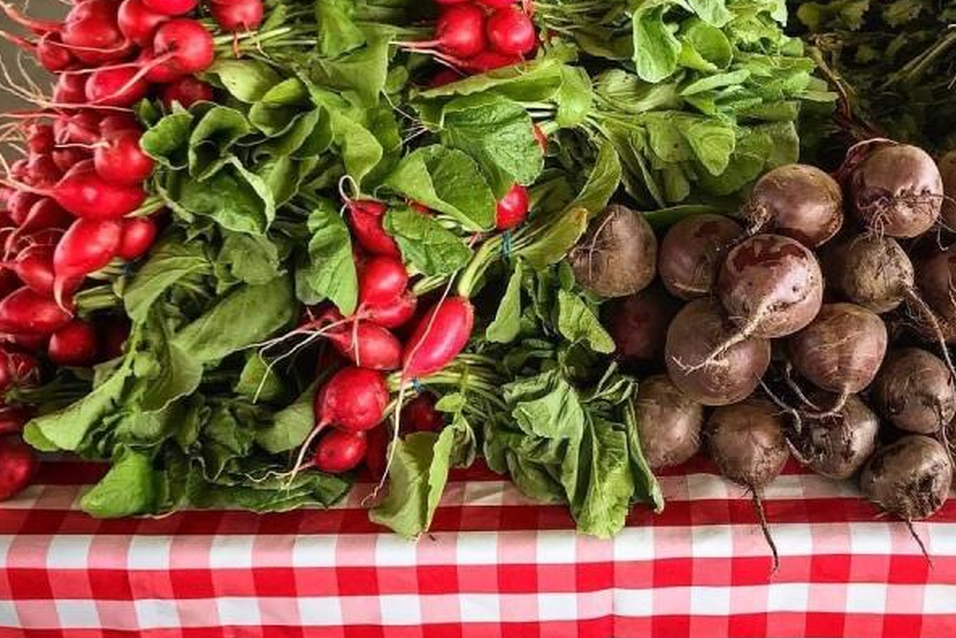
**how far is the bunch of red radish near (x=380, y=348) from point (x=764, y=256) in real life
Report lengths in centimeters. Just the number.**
25.0

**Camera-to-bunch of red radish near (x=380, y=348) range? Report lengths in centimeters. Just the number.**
95.8

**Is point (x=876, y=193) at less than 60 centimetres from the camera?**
no

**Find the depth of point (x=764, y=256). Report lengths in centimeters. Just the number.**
95.5

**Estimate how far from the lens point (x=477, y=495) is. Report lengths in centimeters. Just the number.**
100.2

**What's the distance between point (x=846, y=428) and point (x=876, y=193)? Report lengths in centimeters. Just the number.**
15.3

